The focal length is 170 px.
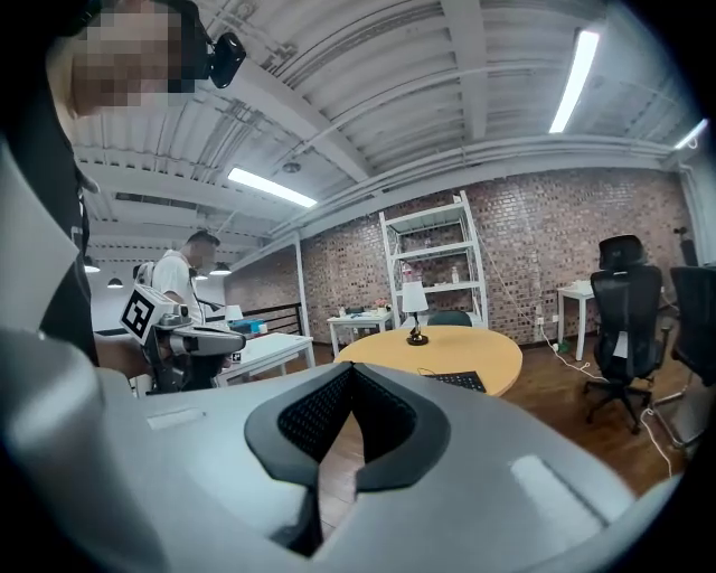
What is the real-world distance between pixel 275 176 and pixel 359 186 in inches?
53.65

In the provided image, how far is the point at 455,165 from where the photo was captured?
183.5 cm

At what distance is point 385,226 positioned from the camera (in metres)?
2.00

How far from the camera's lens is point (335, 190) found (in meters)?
2.99

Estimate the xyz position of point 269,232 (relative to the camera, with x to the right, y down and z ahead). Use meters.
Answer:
(-1.946, -1.103, 3.560)

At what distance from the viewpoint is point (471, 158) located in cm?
167.2

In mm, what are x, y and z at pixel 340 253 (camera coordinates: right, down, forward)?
(-254, -516, 3211)

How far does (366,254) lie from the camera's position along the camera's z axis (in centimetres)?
292.5

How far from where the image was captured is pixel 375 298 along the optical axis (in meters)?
2.85

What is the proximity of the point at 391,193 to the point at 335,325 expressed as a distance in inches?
91.91

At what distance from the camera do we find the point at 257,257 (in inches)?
186.50

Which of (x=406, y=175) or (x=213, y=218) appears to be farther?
(x=213, y=218)

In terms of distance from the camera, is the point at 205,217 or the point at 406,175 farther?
the point at 205,217

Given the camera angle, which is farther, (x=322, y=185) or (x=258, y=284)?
(x=258, y=284)

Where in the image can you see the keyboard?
[455,383]

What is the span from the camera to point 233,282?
229.32 inches

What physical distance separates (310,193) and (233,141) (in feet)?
5.56

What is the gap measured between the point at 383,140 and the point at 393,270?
180.0cm
